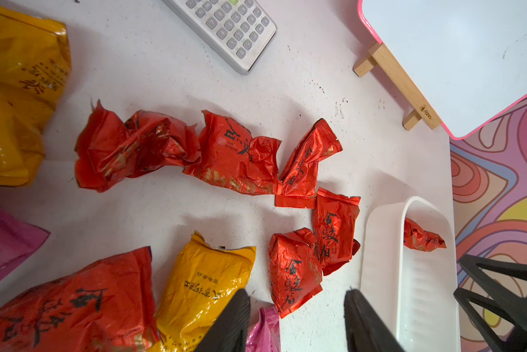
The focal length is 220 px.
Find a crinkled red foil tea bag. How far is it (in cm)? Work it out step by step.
Location: (296, 277)
Edges: (288, 233), (300, 306)
Size in the image = √((300 - 288)² + (306 - 233)²) = 74 px
Real size ≈ 7.3 cm
Distance from the camera = focal length · real size / size in the image = 220 · 7.3 / 74 = 21.7 cm
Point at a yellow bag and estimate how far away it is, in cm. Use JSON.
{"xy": [210, 273], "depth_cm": 15.9}
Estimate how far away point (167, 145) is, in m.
0.15
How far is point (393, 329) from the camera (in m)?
0.24
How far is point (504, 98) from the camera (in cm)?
38.9
